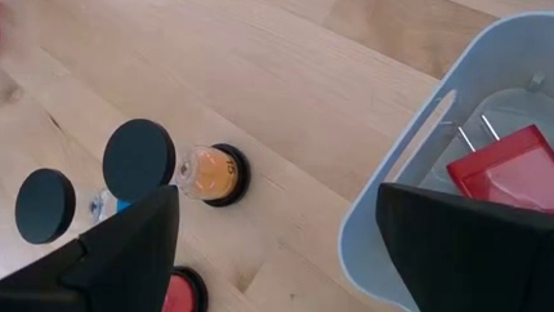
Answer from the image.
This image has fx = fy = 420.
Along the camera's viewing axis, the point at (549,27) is 17.5 cm out.
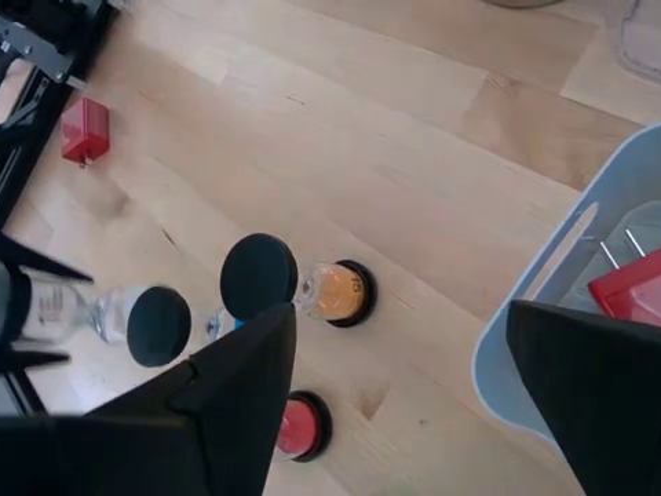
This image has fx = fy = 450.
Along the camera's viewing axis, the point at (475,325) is 26.2 cm out.
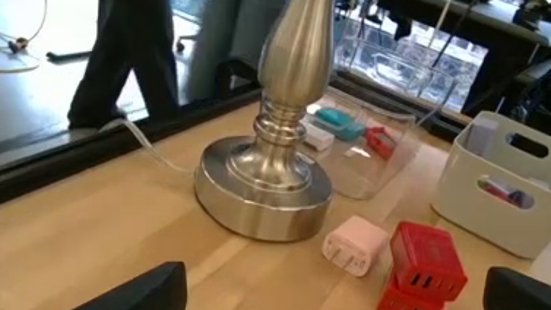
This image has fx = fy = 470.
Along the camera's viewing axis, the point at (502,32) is 105.0 cm out.
